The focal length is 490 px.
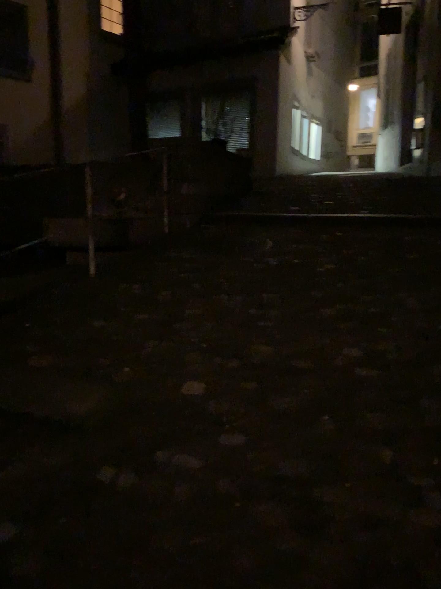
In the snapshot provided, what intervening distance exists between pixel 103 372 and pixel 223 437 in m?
0.70

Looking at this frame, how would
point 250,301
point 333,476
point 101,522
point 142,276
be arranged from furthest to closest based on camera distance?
point 142,276 → point 250,301 → point 333,476 → point 101,522

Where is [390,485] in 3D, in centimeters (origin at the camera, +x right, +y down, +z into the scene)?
(56, 64, 159)

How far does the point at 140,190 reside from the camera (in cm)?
495

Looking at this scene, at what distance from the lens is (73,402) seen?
203 centimetres

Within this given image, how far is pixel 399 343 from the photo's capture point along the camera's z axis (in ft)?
8.09

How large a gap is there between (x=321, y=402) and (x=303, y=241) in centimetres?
235

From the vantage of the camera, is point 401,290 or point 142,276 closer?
point 401,290

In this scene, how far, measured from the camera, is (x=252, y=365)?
227 cm

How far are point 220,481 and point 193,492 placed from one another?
10cm

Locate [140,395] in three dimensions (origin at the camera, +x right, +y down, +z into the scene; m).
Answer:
(-0.34, 0.46, 2.07)

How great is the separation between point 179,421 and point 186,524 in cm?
52

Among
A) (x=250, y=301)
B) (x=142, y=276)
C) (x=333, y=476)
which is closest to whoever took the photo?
(x=333, y=476)

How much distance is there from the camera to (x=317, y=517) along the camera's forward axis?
4.78 ft

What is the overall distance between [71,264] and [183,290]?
4.62 feet

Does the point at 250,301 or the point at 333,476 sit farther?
the point at 250,301

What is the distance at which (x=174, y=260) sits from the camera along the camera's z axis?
12.4ft

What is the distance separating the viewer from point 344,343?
8.10ft

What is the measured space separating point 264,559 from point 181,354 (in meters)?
1.18

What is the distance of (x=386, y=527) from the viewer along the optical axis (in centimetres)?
143

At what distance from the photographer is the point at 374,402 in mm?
1999

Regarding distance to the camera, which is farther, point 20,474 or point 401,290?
point 401,290

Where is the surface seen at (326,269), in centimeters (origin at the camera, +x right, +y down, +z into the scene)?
(76, -13, 350)
